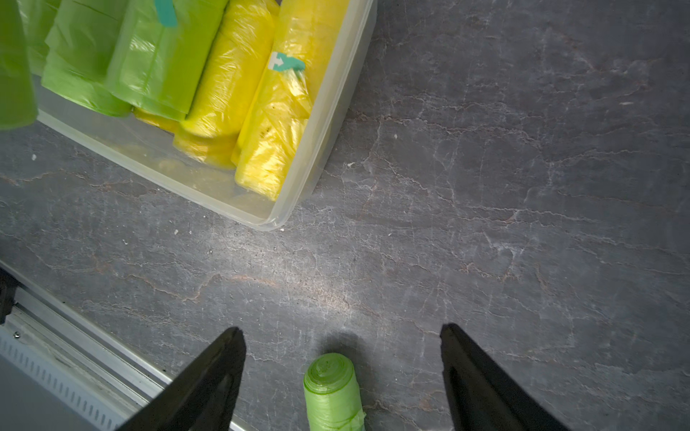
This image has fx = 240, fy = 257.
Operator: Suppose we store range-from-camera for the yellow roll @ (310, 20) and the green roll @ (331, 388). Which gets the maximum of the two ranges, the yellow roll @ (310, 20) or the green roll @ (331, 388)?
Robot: The green roll
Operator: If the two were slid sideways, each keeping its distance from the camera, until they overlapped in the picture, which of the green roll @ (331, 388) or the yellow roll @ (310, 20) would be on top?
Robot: The yellow roll
